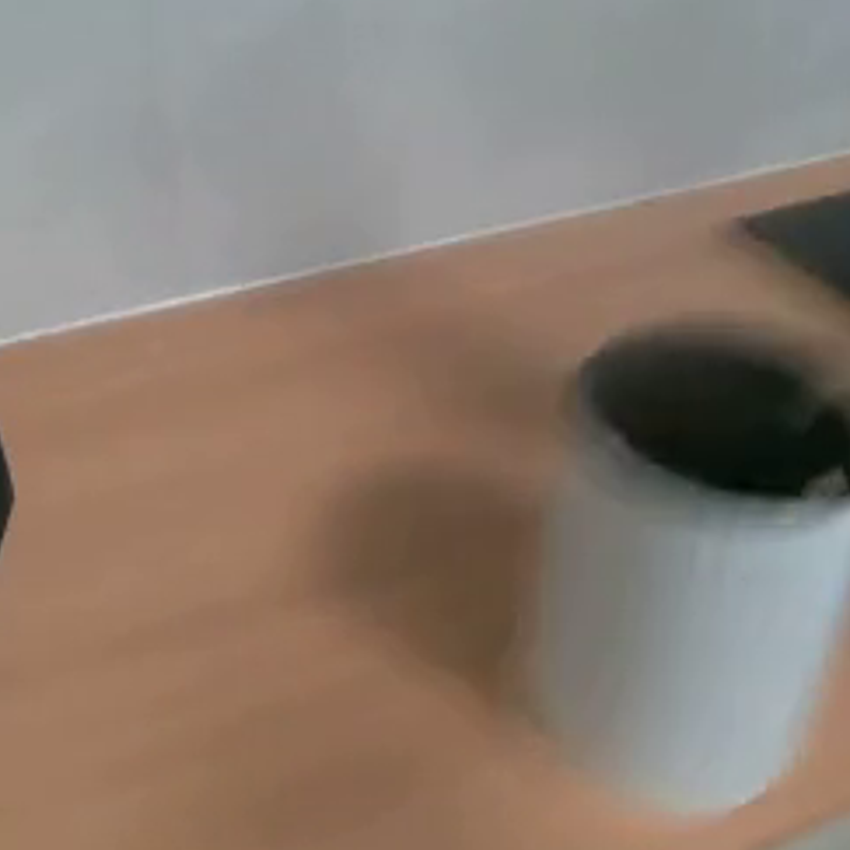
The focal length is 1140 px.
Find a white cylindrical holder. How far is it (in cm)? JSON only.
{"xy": [708, 564], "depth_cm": 47.3}
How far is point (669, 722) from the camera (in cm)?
54.2
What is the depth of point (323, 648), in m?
0.659
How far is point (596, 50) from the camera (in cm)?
97.7
